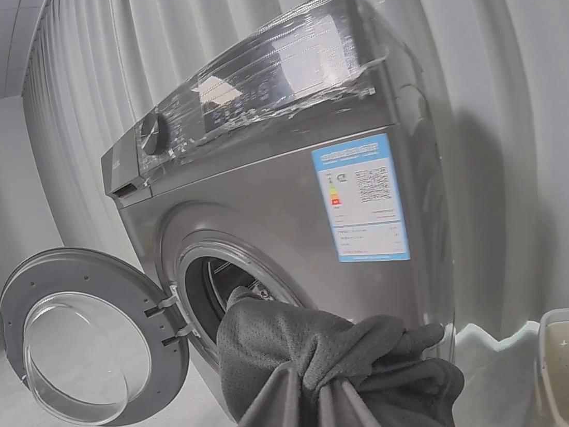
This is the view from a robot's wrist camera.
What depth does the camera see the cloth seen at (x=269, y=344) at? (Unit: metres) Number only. 0.091
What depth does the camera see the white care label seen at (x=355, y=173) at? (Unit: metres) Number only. 0.221
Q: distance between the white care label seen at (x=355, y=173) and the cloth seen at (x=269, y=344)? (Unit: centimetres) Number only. 16.6
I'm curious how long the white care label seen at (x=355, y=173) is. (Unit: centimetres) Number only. 10.9
